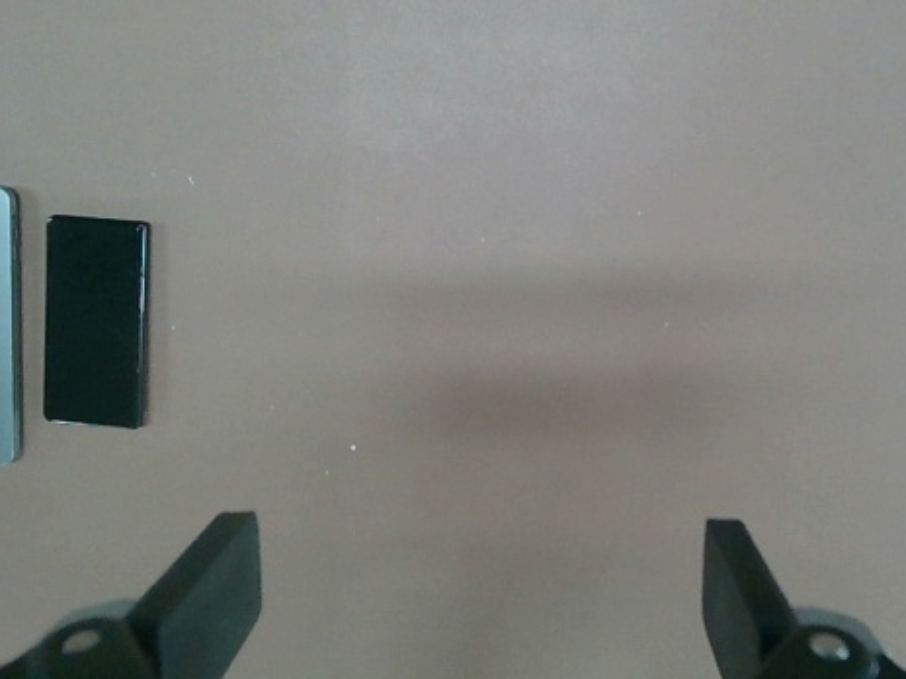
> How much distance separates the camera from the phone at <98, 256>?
0.554 m
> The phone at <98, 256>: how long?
0.157 m
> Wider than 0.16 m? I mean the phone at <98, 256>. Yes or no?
no
